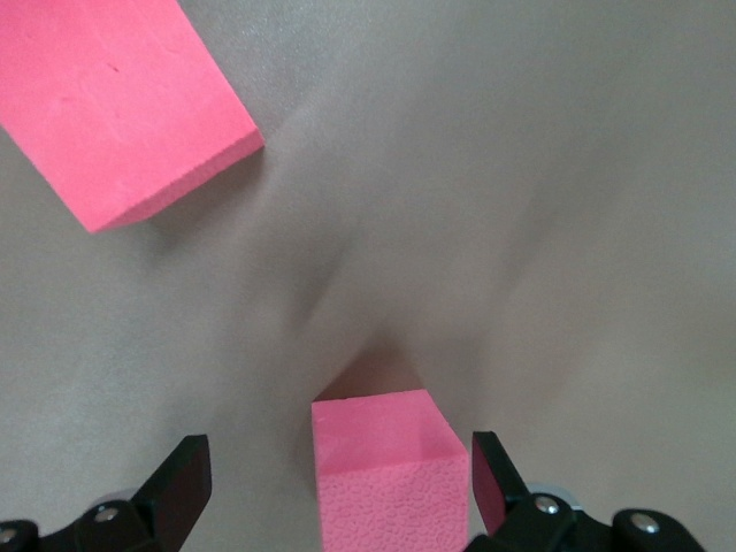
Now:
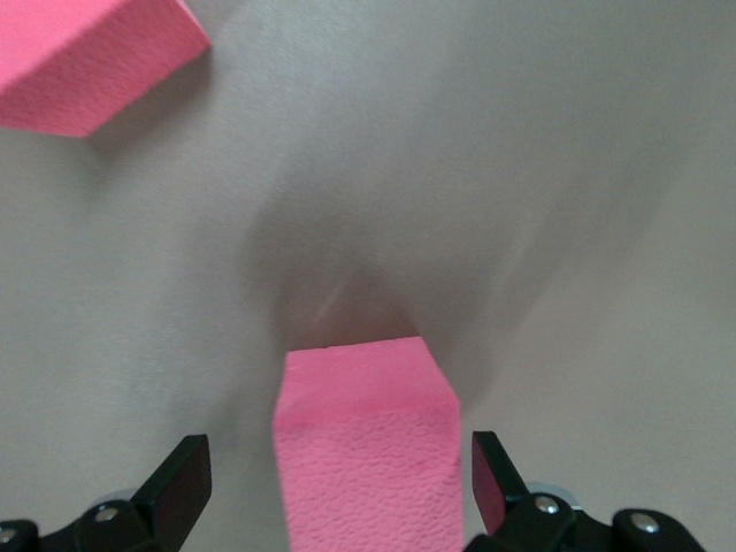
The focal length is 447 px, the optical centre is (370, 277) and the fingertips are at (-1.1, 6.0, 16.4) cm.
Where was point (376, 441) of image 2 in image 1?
[401, 487]
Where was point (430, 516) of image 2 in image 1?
[441, 548]
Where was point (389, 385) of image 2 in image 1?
[408, 438]
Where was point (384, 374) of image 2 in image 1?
[402, 427]
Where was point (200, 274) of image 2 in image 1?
[241, 335]
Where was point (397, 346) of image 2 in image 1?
[408, 399]
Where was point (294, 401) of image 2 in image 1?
[331, 453]
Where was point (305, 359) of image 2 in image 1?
[329, 410]
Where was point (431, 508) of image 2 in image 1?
[442, 542]
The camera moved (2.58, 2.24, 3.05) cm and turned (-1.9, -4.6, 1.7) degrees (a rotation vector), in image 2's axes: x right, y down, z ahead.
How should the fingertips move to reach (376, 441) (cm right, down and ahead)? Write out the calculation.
Match in image 1: (401, 487)
Lens distortion: small
Without the rotation = (401, 487) rotated by (1.9, 4.6, -1.7) degrees = (443, 469)
Disparity in x = 443 − 376 = 67 px
Pixels from centre = 443 − 370 = 73 px
Depth = (focal length × move right − pixels from centre × move ahead) / disparity = (447 × 2.58 − 73 × 3.05) / 67 = (1153.26 − 222.65) / 67 = 930.61 / 67 = 13.9 cm
Right of the camera = (x − centre x) × depth / focal length = (376 − 370) × 13.9 / 447 = 0.2 cm
Down from the camera = (y − centre y) × depth / focal length = (441 − 277) × 13.9 / 447 = 5.1 cm
Offset = (right, down, depth) − fingertips = (0.2, 5.1, 13.9) − (-1.1, 6.0, 16.4) = (1.3, -0.9, -2.5) cm
Between the fingers? maybe
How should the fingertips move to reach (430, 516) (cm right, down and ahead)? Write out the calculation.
Match in image 1: (441, 548)
Lens distortion: small
Without the rotation = (441, 548) rotated by (1.9, 4.6, -1.7) degrees = (484, 530)
Disparity in x = 484 − 430 = 54 px
Pixels from centre = 484 − 370 = 114 px
Depth = (focal length × move right − pixels from centre × move ahead) / disparity = (447 × 2.58 − 114 × 3.05) / 54 = (1153.26 − 347.7) / 54 = 805.56 / 54 = 14.9 cm
Right of the camera = (x − centre x) × depth / focal length = (430 − 370) × 14.9 / 447 = 2.0 cm
Down from the camera = (y − centre y) × depth / focal length = (516 − 277) × 14.9 / 447 = 8.0 cm
Offset = (right, down, depth) − fingertips = (2.0, 8.0, 14.9) − (-1.1, 6.0, 16.4) = (3.1, 2.0, -1.5) cm
Between the fingers? no
